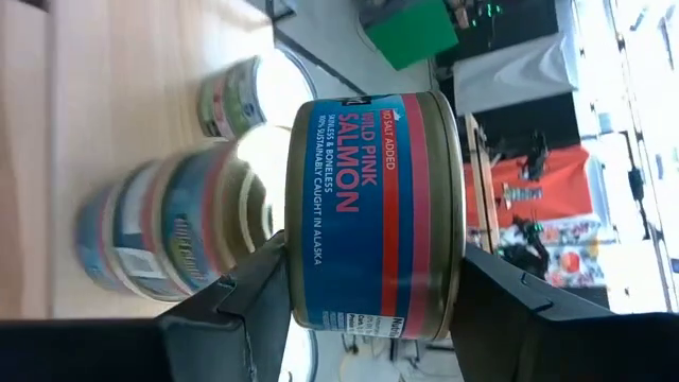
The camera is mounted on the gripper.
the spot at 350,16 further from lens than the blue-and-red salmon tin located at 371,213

yes

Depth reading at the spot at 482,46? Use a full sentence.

The range from the camera to the spot at 482,46 is 4.18 m.

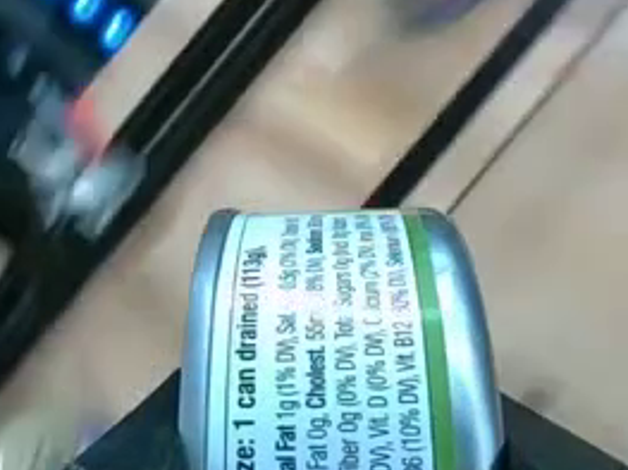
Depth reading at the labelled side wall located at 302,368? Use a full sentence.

The range from the camera to the labelled side wall located at 302,368 is 0.09 m.

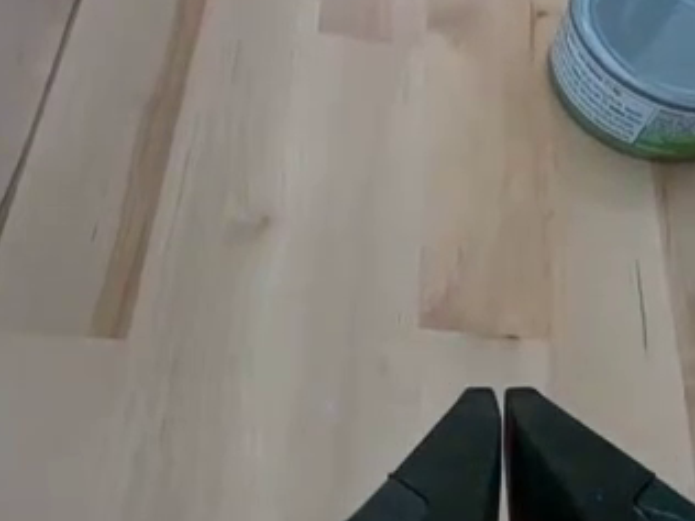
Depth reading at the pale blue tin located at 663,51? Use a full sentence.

The range from the camera to the pale blue tin located at 663,51 is 0.26 m.

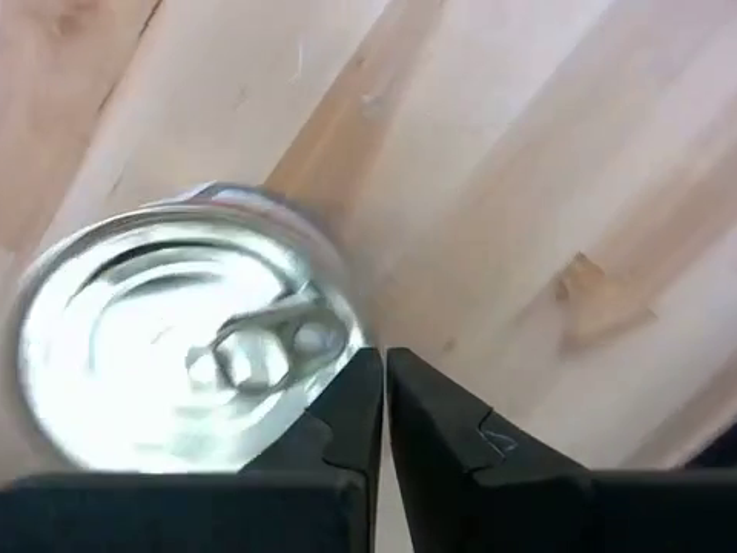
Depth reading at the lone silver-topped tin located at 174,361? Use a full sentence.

The range from the camera to the lone silver-topped tin located at 174,361 is 0.14 m.

